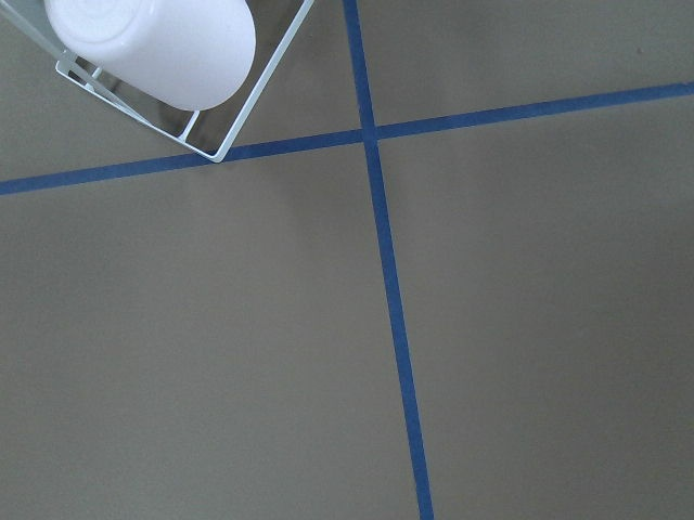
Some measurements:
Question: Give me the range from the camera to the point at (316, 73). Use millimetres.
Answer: 371 mm, roughly.

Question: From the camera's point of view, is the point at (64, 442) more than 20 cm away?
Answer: yes

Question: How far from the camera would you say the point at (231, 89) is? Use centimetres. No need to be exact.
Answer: Roughly 28 cm from the viewpoint.

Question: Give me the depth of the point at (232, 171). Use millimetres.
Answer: About 369 mm.

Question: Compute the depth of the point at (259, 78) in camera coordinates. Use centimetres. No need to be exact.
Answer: Maybe 36 cm.

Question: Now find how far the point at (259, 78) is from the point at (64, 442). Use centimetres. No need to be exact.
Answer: About 30 cm apart.

